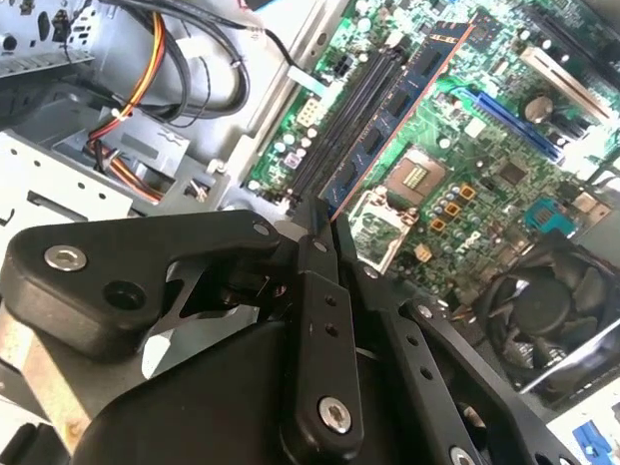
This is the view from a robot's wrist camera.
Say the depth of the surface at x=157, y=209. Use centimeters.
About 25.1cm
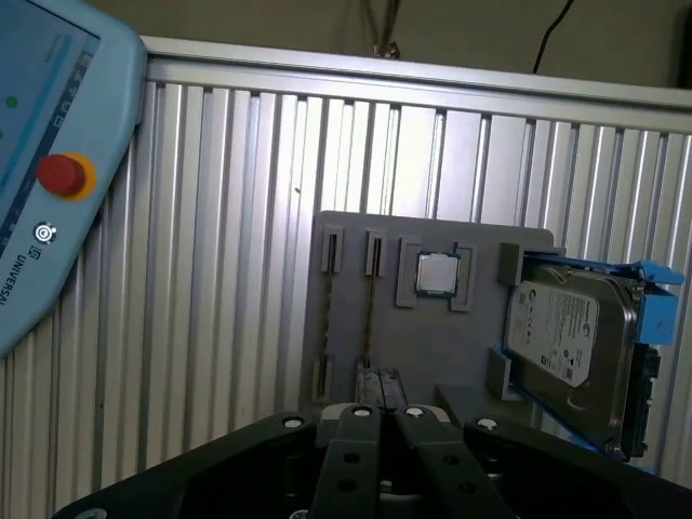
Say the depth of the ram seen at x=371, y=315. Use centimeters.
About 36.4cm
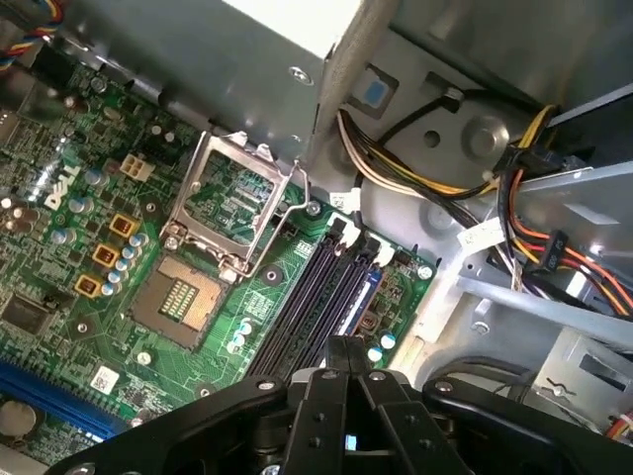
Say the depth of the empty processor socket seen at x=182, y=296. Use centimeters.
About 21.3cm
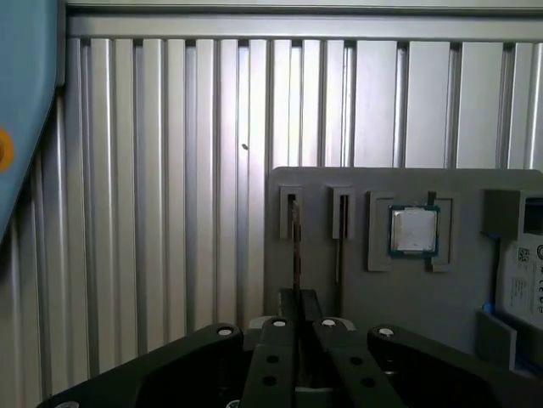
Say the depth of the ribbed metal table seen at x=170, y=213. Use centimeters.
About 25.8cm
